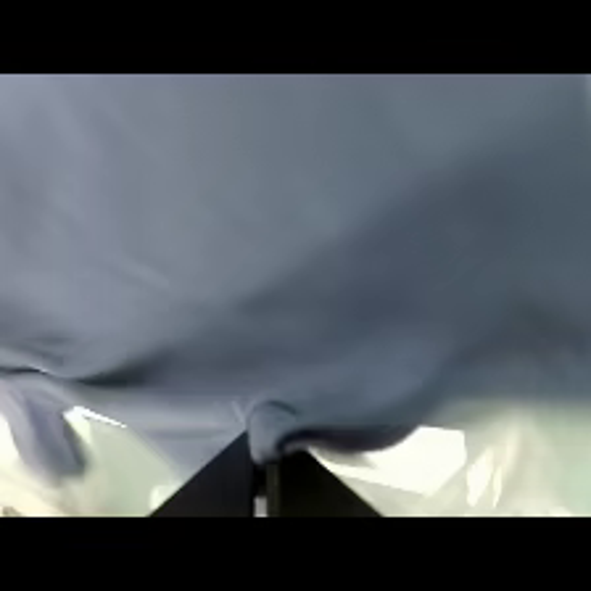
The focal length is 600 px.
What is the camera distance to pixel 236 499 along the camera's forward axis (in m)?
0.138

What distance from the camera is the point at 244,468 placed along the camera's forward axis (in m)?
0.158

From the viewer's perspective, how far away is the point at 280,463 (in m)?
0.163

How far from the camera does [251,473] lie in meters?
0.158
